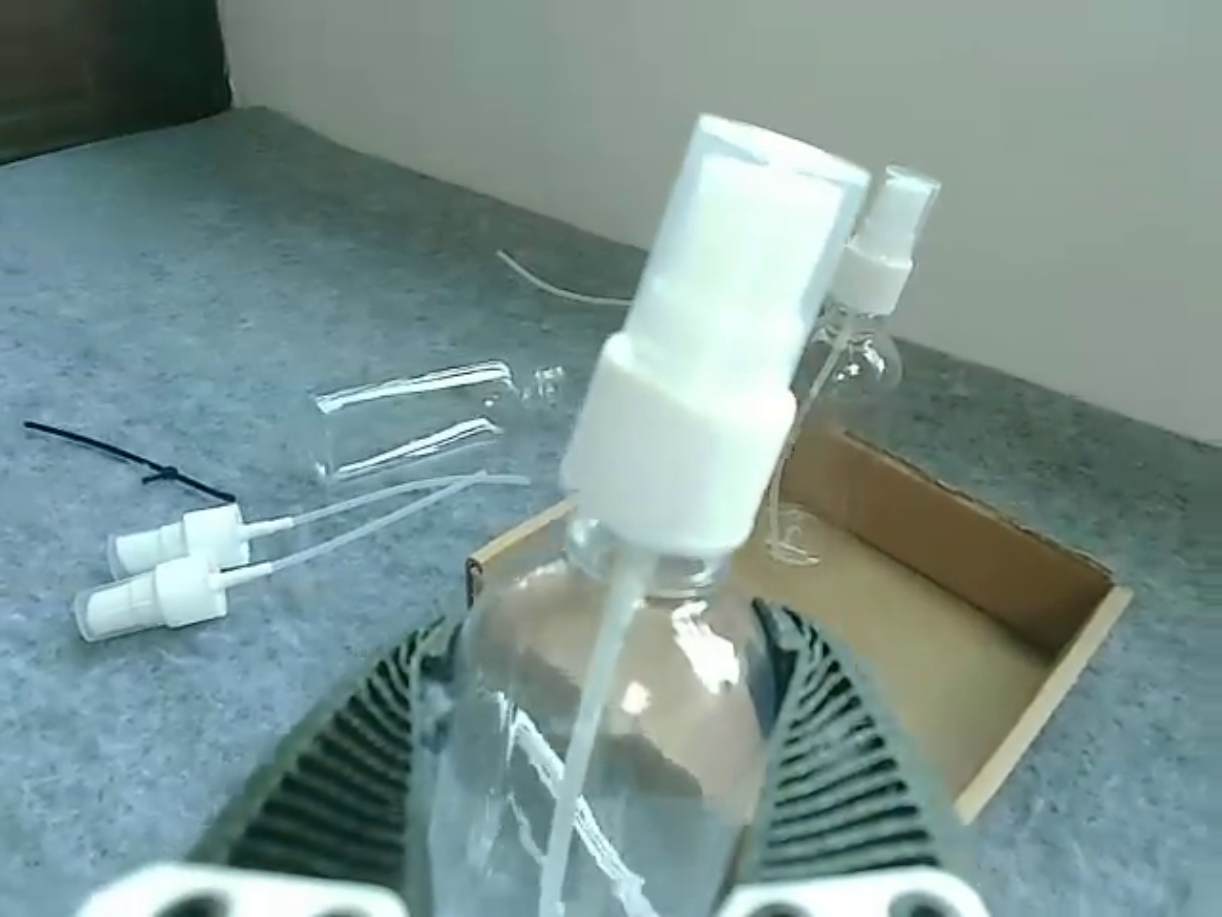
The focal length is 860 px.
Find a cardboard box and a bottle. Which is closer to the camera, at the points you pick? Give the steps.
Cardboard box: pixel (978, 619), depth: about 31.5 cm
Bottle: pixel (850, 367), depth: about 28.4 cm
Compare the depths: 28.4 < 31.5
Closer to the camera: bottle
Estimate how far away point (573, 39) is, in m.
0.51
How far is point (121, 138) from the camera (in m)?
0.62
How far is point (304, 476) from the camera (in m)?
0.35
